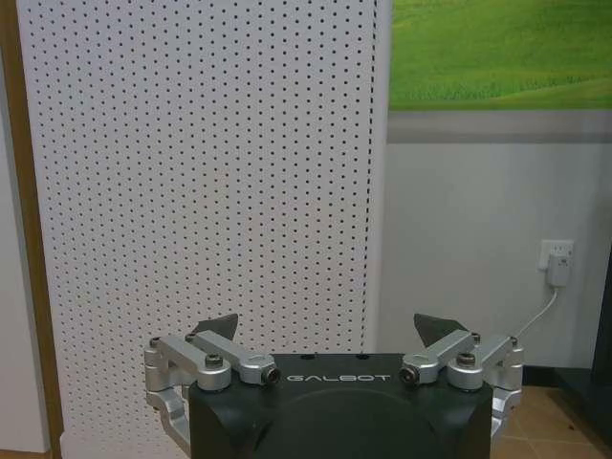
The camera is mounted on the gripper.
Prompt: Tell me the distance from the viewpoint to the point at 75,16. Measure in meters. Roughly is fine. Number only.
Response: 0.54

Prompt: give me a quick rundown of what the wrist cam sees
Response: The gripper is at the bottom of the frame, facing a tall white panel covered in small holes. To the right is a plain wall with a plugged-in outlet and a green grassy picture above it. Some brown floor shows near the bottom.

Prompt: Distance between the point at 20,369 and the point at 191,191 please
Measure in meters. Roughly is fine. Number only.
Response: 0.49

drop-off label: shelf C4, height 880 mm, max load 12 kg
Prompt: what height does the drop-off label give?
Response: 880 mm

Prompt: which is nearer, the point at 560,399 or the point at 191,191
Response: point at 191,191

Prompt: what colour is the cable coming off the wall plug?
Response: The cable is white.

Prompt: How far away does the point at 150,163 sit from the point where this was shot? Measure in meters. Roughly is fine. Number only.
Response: 0.56

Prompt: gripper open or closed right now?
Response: Open, fingers apart.

